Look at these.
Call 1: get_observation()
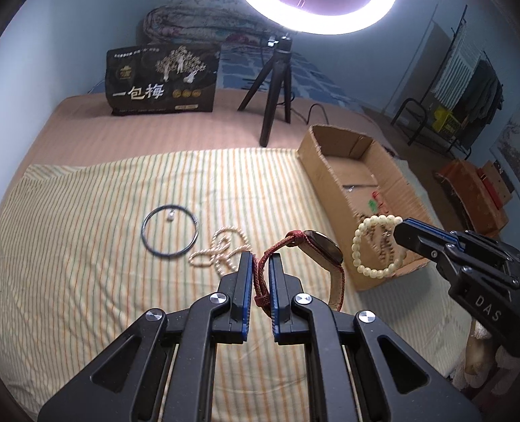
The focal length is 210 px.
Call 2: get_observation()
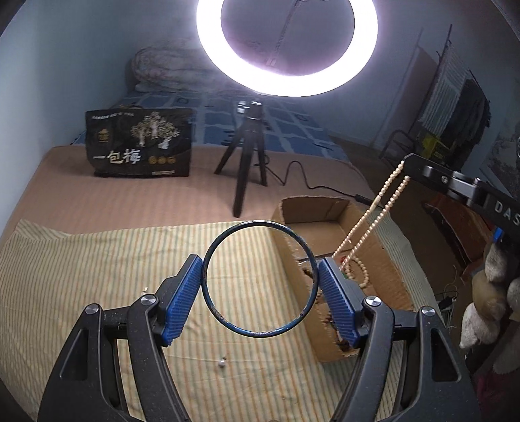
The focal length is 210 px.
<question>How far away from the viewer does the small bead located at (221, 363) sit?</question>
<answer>about 7.8 in</answer>
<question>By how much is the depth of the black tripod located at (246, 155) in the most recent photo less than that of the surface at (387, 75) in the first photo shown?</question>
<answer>41.7 in</answer>
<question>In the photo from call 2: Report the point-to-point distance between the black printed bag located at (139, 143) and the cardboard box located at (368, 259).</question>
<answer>about 19.5 in</answer>
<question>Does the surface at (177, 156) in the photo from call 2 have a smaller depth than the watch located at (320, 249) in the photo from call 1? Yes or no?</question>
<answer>no</answer>
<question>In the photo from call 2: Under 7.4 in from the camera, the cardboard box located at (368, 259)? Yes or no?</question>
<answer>no</answer>
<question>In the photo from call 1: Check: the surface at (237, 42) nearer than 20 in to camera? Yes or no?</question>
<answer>no</answer>
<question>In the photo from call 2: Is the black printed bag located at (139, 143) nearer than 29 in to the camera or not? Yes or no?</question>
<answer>yes</answer>
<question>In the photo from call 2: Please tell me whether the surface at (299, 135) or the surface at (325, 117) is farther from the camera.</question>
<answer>the surface at (325, 117)</answer>
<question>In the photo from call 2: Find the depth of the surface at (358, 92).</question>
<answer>about 59.8 in</answer>
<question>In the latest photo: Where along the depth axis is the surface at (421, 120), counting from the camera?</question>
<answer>about 51.9 in</answer>
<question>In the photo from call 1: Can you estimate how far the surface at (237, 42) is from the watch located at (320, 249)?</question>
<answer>about 44.1 in</answer>
